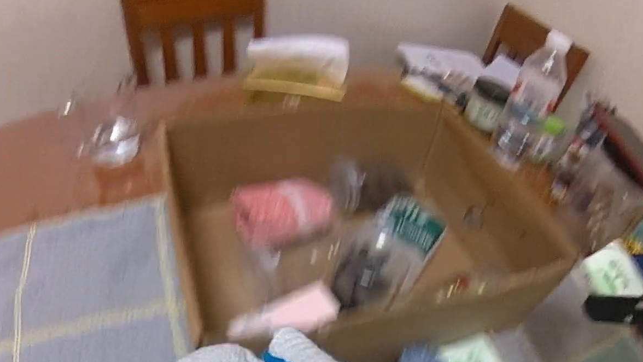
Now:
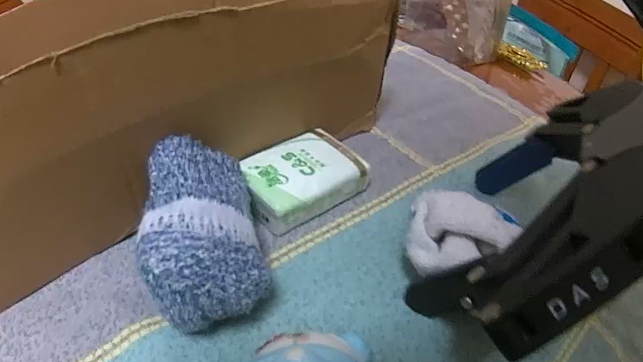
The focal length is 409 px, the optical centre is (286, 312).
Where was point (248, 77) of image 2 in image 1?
[474, 317]
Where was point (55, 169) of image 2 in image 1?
[353, 355]
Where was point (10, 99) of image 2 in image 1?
[359, 326]
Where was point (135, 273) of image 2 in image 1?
out of view
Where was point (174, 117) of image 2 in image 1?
[427, 336]
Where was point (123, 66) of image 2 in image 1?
[423, 316]
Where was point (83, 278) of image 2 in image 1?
out of view
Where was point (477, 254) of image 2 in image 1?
out of view
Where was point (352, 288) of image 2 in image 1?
out of view
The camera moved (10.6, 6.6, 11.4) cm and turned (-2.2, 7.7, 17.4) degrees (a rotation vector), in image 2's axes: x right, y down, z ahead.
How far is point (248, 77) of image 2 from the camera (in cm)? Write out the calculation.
Same point in image 1: (474, 317)
Lens distortion: too large to triangulate
Depth ≈ 16.4 cm
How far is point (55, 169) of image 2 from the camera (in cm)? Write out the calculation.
Same point in image 1: (353, 355)
Lens distortion: too large to triangulate
Depth ≈ 13.9 cm
